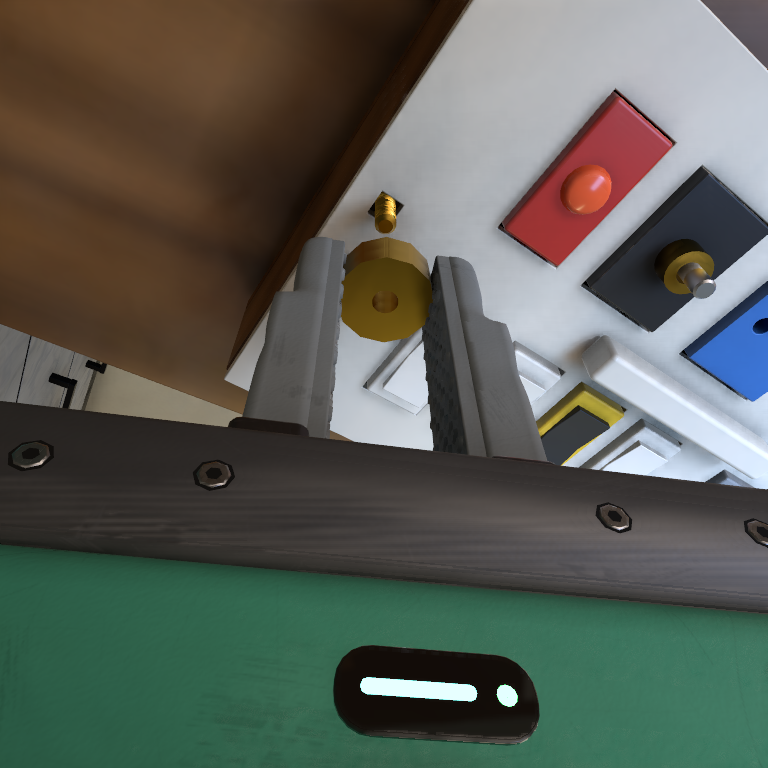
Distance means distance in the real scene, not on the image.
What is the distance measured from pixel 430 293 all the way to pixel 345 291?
2.1 cm

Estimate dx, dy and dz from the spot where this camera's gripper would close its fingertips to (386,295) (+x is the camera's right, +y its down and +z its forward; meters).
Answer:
(0.000, 0.004, 0.000)

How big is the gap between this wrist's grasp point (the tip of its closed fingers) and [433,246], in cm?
2.9

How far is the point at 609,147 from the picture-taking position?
6.35 inches

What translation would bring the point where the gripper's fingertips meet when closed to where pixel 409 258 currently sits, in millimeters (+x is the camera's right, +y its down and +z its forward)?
(6, -3, -14)

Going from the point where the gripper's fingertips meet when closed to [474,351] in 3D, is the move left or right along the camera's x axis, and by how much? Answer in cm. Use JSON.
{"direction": "right", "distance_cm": 1.8}

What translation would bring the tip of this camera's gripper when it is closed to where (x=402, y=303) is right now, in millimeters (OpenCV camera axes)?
(4, 7, -9)

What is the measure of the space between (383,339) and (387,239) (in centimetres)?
2.6

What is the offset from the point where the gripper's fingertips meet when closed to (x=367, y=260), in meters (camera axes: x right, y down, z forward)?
(-0.004, -0.002, -0.016)

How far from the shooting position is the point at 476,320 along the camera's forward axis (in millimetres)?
133

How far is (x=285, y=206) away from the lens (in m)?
0.232

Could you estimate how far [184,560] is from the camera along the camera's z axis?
0.213 ft

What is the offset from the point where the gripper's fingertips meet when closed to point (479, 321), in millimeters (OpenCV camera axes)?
(21, 14, -29)

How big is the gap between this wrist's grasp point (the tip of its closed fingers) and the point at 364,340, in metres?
0.045

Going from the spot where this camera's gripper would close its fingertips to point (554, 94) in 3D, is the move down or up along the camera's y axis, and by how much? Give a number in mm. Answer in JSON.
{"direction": "up", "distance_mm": 47}

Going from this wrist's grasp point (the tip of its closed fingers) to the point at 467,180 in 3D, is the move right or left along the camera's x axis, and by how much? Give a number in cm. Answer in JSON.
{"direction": "right", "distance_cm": 2.3}

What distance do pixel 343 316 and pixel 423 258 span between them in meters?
0.026

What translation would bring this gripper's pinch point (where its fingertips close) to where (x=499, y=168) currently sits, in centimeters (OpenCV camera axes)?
(3.2, -3.2, 0.6)

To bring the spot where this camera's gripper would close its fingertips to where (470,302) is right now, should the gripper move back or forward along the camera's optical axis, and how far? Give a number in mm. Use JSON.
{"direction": "back", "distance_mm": 22}

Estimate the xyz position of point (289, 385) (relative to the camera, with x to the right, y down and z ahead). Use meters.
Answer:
(-0.017, 0.000, 0.106)
